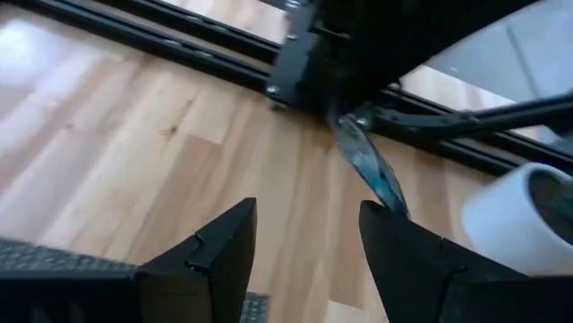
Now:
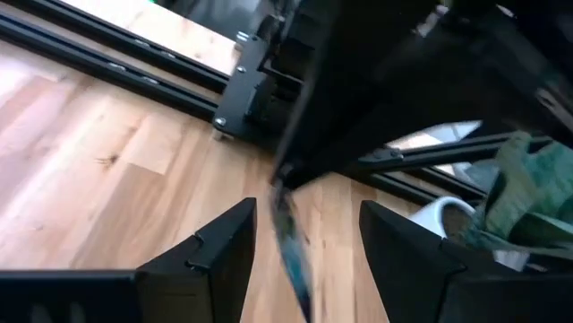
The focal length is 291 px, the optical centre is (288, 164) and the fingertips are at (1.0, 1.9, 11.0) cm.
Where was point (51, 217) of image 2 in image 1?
[123, 184]
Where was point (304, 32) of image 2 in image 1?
out of view
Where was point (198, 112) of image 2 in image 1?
[250, 83]
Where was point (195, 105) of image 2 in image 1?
[247, 75]
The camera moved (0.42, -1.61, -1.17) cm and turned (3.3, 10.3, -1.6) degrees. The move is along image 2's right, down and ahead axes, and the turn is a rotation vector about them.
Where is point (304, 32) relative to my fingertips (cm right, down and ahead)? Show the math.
Same point in image 1: out of view, so can't triangulate
Depth ~ 25.1 cm
Right of the camera = (x - centre x) * depth / focal length = (304 - 288) * 25.1 / 291 = 1.4 cm
Down from the camera = (y - centre y) * depth / focal length = (32 - 164) * 25.1 / 291 = -11.4 cm
Offset = (right, down, depth) - fingertips = (1.4, -11.4, 25.1) - (1.0, 1.9, 11.0) = (0.4, -13.3, 14.1) cm
Between the fingers? no
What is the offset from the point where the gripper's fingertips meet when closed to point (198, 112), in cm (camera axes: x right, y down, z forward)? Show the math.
Same point in image 1: (250, 83)
Lens distortion: small
Corrected for the turn = (250, 83) rotated by (-3.3, -10.3, 1.6) degrees = (198, 96)
Shift in y = 96 - 112 = -16 px
Pixels from centre = 96 - 164 = -68 px
Depth = (focal length * move down - pixels from centre * move ahead) / shift = (291 * (-1.61) - (-68) * (-1.17)) / (-16) = (-468.51 - 79.56) / (-16) = -548.07 / (-16) = 34.3 cm
Right of the camera = (x - centre x) * depth / focal length = (198 - 288) * 34.3 / 291 = -10.6 cm
Down from the camera = (y - centre y) * depth / focal length = (112 - 164) * 34.3 / 291 = -6.1 cm
Offset = (right, down, depth) - fingertips = (-10.6, -6.1, 34.3) - (1.0, 1.9, 11.0) = (-11.6, -8.0, 23.3) cm
Between the fingers? no
